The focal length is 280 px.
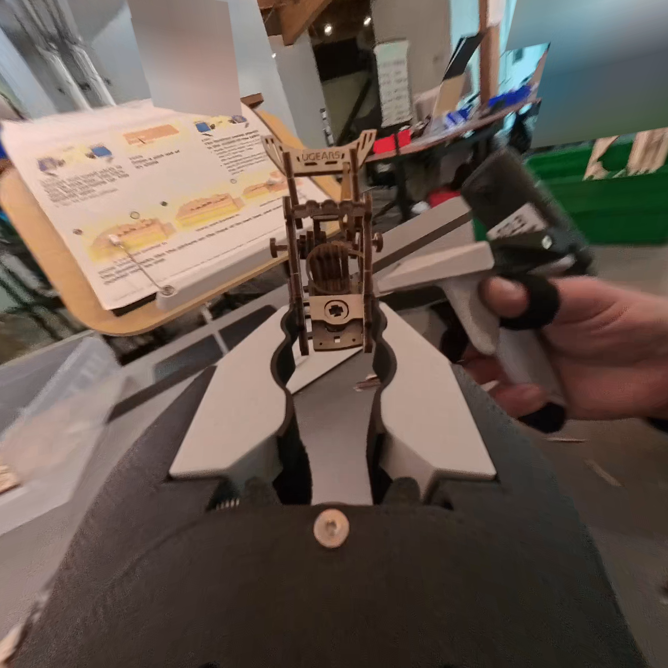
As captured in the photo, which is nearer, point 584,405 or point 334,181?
point 584,405

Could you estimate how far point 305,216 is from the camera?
0.138 meters

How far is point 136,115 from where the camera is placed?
0.362m

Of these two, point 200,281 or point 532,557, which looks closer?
point 532,557

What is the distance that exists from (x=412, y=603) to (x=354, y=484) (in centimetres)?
22.8

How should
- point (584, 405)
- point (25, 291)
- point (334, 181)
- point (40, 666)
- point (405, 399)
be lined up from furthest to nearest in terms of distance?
point (25, 291) > point (334, 181) > point (584, 405) > point (405, 399) > point (40, 666)

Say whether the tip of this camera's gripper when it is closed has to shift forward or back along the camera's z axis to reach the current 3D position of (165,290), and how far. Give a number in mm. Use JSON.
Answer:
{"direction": "forward", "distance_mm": 115}

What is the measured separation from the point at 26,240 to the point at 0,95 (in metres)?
1.401

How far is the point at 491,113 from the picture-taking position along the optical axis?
2.497m

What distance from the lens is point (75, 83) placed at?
2.918m

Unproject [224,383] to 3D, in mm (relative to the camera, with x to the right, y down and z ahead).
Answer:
(-33, 15, 85)

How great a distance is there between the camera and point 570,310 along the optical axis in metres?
0.150

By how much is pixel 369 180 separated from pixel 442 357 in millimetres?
3574

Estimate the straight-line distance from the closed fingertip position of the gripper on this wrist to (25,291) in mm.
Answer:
4204

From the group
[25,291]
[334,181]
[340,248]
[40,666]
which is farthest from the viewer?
[25,291]

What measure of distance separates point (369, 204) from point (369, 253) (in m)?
0.023

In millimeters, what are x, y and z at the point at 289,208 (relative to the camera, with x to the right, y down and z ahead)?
(-21, -60, 135)

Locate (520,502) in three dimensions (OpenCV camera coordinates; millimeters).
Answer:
(38, 34, 56)

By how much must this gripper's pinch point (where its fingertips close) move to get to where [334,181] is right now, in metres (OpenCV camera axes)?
(0.001, -0.200, 0.244)

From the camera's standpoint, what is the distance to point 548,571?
4.7 cm

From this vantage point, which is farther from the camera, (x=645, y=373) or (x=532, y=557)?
(x=645, y=373)

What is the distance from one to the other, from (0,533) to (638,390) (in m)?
0.587

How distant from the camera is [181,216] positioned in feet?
1.038

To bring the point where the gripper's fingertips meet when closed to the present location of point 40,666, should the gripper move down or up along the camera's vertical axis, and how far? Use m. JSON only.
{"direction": "down", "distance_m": 0.061}

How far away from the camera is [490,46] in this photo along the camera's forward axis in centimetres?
331.6

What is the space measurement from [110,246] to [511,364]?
371mm

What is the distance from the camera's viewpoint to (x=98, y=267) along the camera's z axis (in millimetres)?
275
